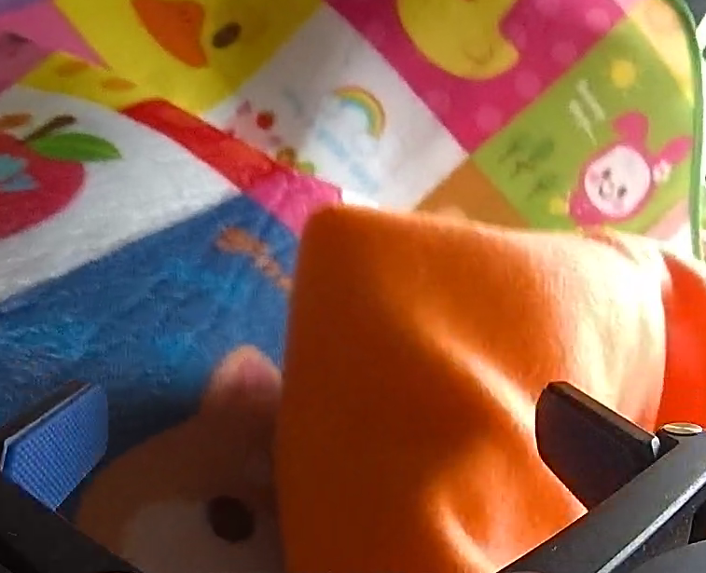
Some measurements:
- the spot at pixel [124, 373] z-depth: 22.2cm
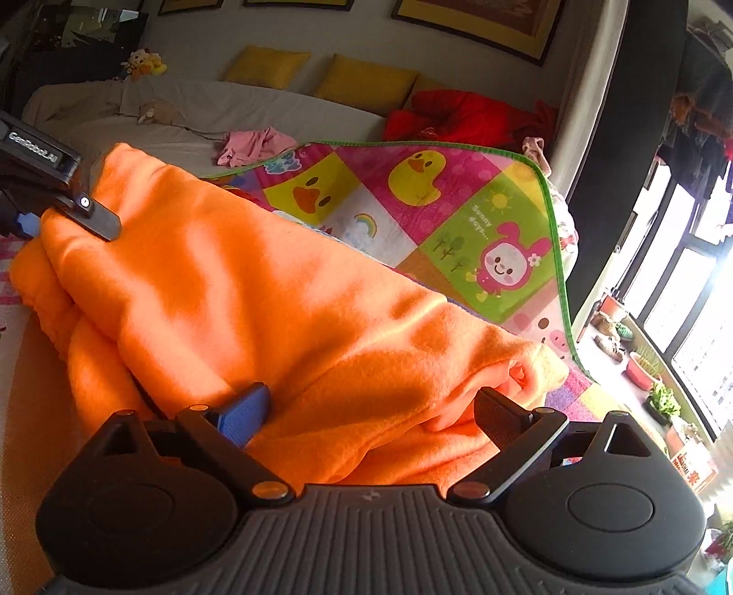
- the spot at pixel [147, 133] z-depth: 103.1cm
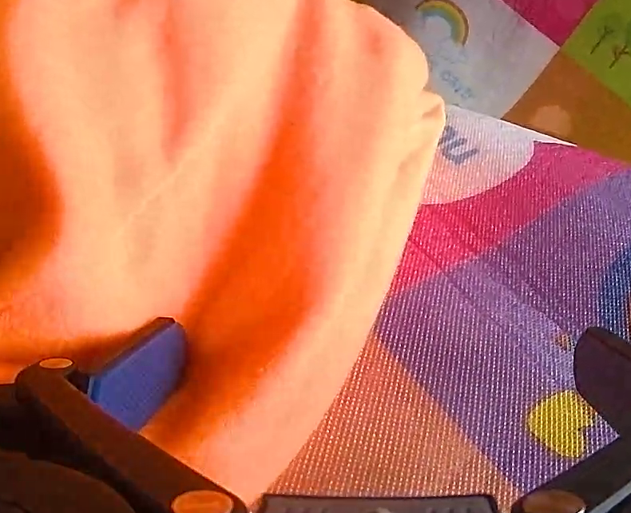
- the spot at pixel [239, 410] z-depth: 12.9cm
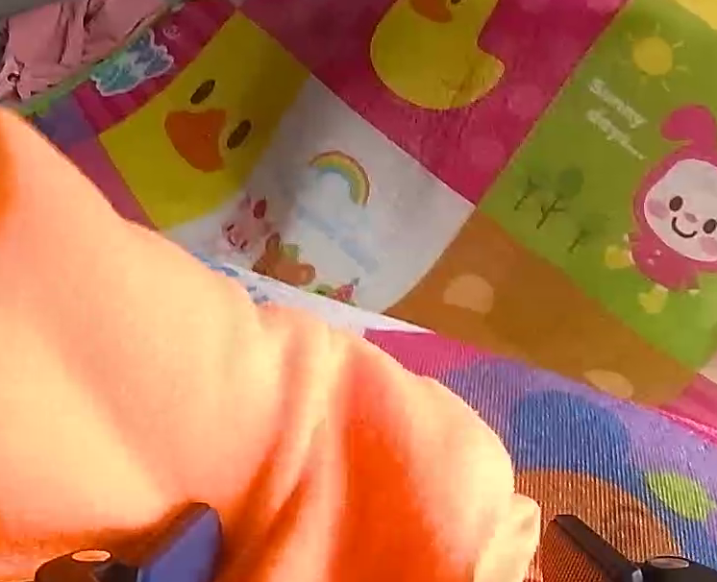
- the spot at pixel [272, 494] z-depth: 12.7cm
